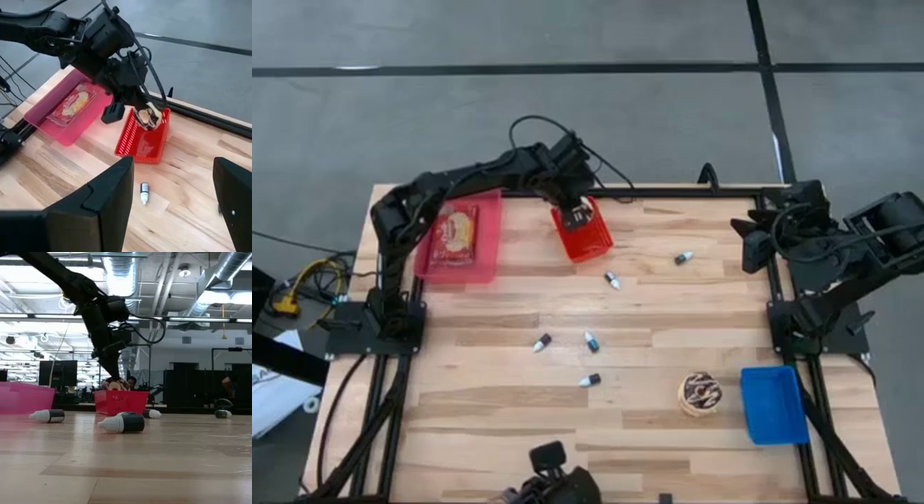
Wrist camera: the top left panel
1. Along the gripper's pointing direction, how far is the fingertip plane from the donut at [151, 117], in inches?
Estimated 16.9 in.
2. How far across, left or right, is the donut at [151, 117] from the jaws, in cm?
Something like 1.5 cm left.
